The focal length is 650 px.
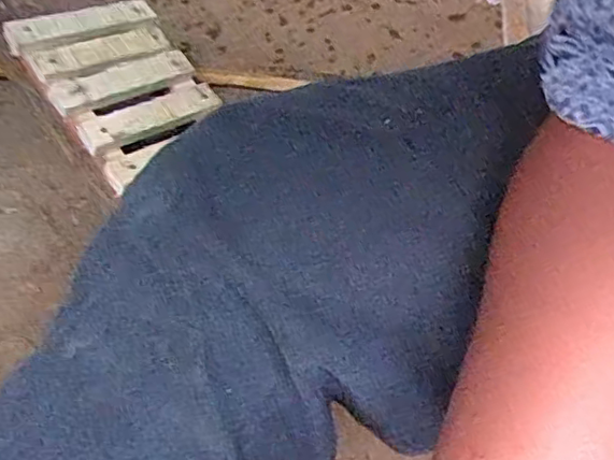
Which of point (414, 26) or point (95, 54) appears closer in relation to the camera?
point (95, 54)

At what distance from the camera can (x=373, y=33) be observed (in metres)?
0.71

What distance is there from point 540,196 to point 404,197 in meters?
0.06

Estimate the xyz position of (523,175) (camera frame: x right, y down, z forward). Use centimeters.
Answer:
(9.2, -2.3, 27.7)

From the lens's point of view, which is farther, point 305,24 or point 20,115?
point 305,24

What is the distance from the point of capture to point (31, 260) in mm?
452

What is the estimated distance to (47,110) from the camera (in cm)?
52.8

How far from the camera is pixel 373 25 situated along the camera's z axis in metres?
0.72

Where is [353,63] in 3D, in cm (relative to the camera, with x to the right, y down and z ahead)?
(4.9, -17.6, 69.1)

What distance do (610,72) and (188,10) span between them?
1.904 feet

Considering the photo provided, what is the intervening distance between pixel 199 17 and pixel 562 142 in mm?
544

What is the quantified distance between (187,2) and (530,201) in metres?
0.58

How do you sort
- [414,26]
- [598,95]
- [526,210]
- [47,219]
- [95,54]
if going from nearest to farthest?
[598,95] → [526,210] → [47,219] → [95,54] → [414,26]

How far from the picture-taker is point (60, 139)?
526 millimetres

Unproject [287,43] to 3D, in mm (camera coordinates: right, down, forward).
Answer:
(-21, -204, 713)

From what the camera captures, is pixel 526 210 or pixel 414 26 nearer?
pixel 526 210

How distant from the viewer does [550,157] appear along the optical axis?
0.27m

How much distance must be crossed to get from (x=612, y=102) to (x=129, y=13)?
0.46m

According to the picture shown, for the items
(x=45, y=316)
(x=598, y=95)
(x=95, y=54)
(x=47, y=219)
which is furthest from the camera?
(x=95, y=54)

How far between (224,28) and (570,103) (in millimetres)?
534

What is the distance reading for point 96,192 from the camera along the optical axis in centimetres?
51.8

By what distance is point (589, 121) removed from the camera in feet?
0.79

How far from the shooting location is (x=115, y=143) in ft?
1.65
